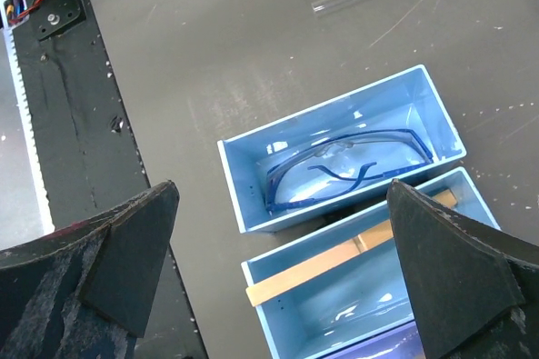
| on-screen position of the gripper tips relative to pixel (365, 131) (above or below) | below |
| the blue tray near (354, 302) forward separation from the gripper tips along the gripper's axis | 0.008 meters |
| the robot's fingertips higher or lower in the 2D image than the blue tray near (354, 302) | higher |
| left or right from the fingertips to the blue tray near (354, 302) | right |
